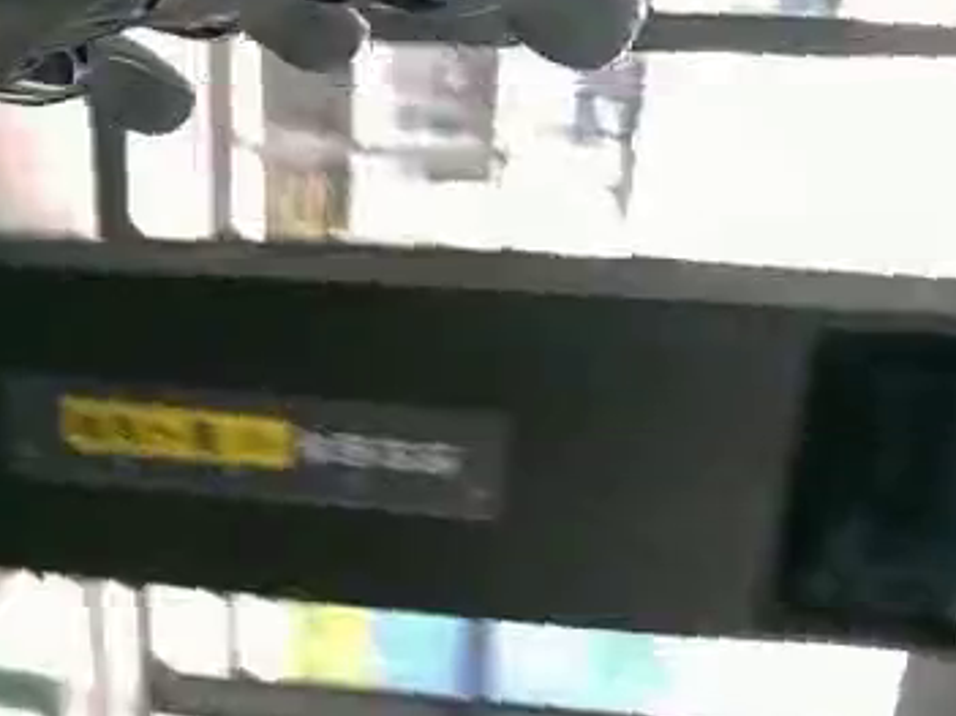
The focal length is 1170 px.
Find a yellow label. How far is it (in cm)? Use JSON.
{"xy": [115, 428], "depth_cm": 48.9}
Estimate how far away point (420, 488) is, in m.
0.474
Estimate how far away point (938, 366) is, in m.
0.418
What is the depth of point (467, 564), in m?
0.483
